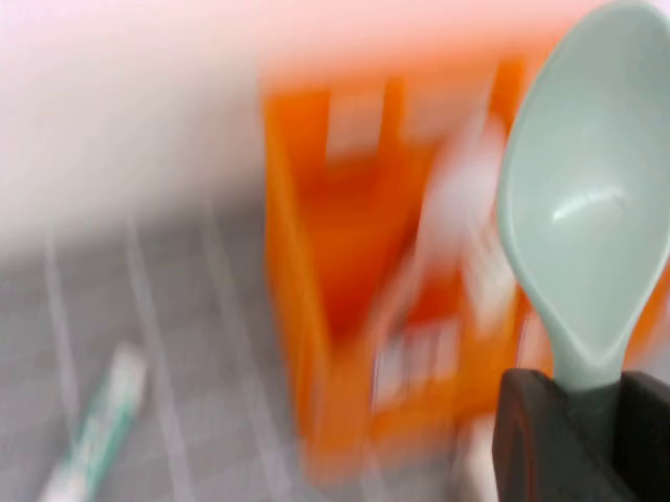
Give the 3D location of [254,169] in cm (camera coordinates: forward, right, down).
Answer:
(44.8, -5.4, -6.4)

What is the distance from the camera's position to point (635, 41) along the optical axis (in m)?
0.114

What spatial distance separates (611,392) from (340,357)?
17.9 centimetres

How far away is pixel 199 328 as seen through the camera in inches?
15.55

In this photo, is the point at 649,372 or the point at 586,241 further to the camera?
the point at 649,372

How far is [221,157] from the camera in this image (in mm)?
428

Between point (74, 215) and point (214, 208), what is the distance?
0.299 feet

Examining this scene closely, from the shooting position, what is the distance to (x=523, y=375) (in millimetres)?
109

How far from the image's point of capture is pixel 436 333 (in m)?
0.294

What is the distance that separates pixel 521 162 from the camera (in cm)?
12.1

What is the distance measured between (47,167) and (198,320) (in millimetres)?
131

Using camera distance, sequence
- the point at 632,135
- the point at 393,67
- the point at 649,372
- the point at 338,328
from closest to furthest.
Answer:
the point at 632,135 < the point at 393,67 < the point at 338,328 < the point at 649,372

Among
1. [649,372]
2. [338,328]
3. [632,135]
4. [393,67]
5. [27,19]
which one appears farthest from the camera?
[649,372]

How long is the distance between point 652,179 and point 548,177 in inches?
0.72

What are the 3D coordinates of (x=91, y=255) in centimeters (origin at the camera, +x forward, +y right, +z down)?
(41.2, -15.5, -0.2)

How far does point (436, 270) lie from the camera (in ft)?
0.995

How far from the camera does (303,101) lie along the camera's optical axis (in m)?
0.345

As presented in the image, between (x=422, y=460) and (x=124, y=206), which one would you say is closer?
(x=422, y=460)

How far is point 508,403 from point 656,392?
0.023 m

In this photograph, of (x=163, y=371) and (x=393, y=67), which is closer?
(x=393, y=67)

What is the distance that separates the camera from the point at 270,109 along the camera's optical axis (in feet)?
1.120

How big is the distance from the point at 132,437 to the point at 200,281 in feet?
0.340

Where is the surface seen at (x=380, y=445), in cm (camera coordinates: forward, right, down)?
(36.0, 2.8, 10.6)
